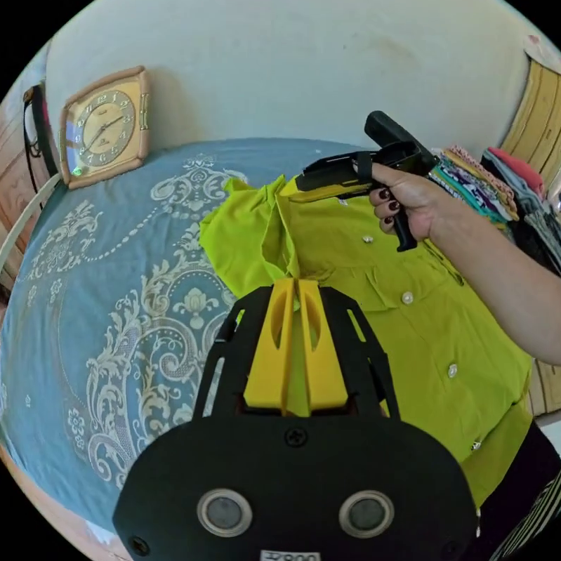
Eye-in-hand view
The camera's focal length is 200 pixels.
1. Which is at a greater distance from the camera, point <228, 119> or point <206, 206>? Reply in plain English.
I'd go with point <228, 119>.
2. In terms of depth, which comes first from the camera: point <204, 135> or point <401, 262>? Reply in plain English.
Point <401, 262>, it seems.
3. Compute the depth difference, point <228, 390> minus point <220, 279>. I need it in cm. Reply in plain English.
I'd say -22.8 cm.
